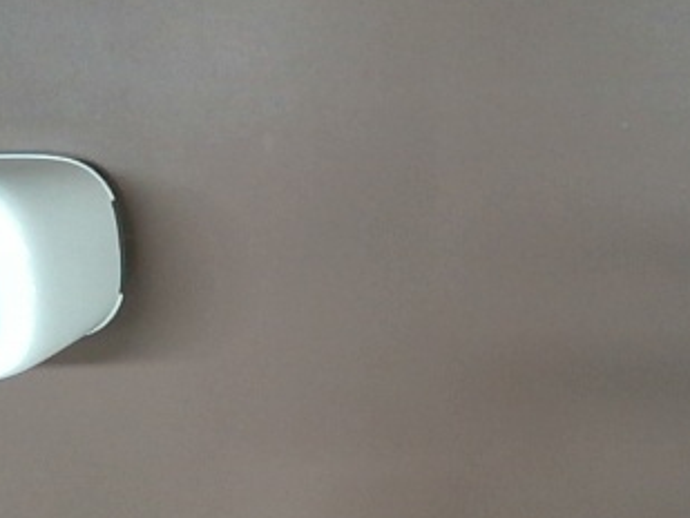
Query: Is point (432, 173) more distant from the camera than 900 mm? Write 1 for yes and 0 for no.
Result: 0
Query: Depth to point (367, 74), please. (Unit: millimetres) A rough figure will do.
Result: 626 mm.
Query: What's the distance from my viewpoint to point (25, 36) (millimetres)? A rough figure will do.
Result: 639 mm.
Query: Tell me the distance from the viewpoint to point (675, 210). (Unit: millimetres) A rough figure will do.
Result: 624 mm.
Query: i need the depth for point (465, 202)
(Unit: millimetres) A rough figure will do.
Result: 634 mm.
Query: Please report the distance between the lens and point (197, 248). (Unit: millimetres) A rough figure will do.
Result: 655 mm.
